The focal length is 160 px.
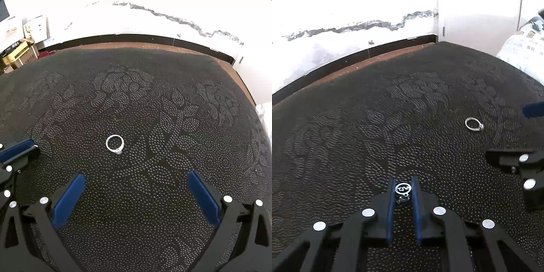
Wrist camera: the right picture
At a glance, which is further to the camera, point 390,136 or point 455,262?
point 390,136

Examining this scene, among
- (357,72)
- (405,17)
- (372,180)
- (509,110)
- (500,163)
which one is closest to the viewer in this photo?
(500,163)

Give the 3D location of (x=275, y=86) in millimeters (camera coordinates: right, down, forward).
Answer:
(-1139, -444, 956)

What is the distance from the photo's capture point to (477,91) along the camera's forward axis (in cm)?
21.4

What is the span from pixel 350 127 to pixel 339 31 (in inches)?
51.86

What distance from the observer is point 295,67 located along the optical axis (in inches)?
38.66

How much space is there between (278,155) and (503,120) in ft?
0.966

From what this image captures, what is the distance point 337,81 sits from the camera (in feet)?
0.825

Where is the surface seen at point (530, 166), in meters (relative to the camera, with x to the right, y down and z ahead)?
(0.078, 0.018, 0.076)

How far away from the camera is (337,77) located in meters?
0.263

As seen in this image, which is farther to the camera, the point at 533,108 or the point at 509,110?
the point at 509,110

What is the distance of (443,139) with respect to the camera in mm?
160

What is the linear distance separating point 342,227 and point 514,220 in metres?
0.135

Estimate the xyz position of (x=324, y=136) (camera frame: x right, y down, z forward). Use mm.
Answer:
(-99, -1, 170)

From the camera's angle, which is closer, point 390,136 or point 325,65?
point 390,136

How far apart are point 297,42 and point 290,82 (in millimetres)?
365

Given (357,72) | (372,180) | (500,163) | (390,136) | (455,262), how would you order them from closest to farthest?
(455,262) < (500,163) < (372,180) < (390,136) < (357,72)

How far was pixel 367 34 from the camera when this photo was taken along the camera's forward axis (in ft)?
3.870

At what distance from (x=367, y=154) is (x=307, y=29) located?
134.2 centimetres

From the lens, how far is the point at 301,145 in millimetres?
161

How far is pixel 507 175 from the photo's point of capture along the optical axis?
0.128 meters

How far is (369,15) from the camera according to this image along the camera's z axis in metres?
1.057

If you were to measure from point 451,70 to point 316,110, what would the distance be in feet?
0.763
